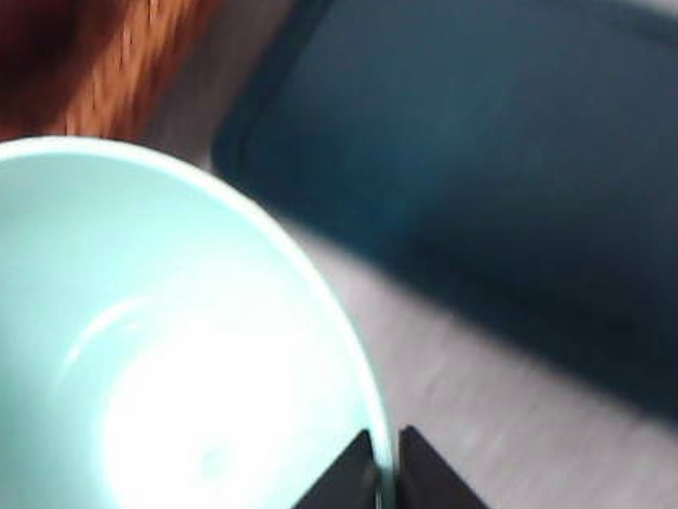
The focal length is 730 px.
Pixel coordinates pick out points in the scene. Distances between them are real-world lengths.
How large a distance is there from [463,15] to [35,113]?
0.676ft

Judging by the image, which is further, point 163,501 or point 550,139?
point 550,139

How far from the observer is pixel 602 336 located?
0.916ft

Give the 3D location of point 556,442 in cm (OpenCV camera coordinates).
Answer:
(8.3, 7.2, 27.5)

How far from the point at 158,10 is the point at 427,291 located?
0.151 meters

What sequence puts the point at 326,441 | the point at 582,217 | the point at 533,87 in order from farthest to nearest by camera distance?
the point at 533,87, the point at 582,217, the point at 326,441

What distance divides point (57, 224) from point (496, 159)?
20.4 cm

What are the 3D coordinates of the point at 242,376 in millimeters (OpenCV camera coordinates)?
(-22, 27, 167)

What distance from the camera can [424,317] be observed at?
29.9 cm

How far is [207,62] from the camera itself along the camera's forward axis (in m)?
0.357

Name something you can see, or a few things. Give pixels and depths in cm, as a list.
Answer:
- bowl [96,410]: 17.3 cm

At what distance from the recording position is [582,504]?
0.877 ft

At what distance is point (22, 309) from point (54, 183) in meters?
0.041

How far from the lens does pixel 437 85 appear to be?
324 mm

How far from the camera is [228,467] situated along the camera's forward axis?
16.6 centimetres

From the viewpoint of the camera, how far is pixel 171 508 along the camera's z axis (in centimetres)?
16.7

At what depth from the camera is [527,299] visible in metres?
0.289

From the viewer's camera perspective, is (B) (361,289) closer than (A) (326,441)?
No
